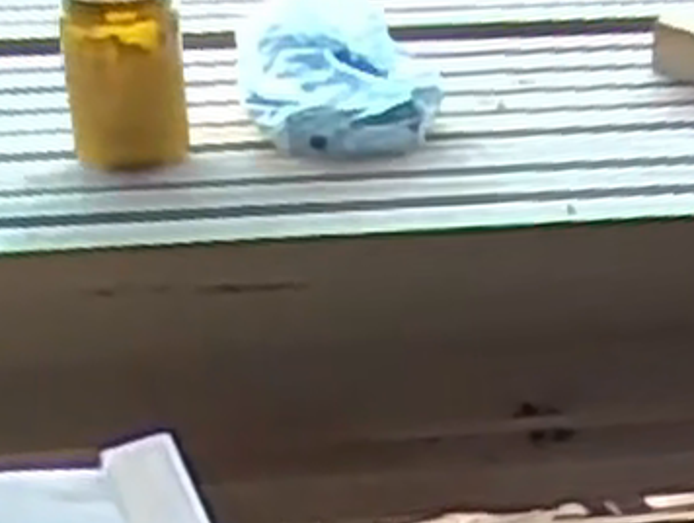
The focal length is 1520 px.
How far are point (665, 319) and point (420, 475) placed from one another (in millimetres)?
216

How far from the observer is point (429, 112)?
1238 mm

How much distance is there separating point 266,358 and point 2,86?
412 millimetres

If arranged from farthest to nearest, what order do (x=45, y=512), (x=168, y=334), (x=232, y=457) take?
1. (x=168, y=334)
2. (x=232, y=457)
3. (x=45, y=512)

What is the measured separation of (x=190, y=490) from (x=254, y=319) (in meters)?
0.205

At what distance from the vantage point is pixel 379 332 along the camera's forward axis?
1122mm

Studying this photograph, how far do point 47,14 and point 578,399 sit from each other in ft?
2.268

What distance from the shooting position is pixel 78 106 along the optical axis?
118.6cm

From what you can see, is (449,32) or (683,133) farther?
(449,32)

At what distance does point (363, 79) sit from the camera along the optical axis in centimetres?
121.8

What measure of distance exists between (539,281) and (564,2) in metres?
0.488

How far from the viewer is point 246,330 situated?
3.725 feet

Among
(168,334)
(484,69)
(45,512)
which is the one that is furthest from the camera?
(484,69)

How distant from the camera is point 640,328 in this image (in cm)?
110.4

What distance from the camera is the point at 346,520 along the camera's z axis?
108.4 centimetres

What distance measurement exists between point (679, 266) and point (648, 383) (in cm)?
9.0

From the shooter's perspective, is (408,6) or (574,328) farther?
(408,6)

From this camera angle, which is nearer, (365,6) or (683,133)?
(683,133)

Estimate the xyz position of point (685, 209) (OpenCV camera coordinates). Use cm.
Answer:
(25.4, -3.9, 113.0)

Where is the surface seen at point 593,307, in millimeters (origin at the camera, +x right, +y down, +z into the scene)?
(179, 33, 1100)

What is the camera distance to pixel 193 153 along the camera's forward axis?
1.225 m

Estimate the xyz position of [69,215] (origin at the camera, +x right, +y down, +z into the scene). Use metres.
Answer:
(-0.202, -0.033, 1.125)

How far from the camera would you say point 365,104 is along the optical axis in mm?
1212
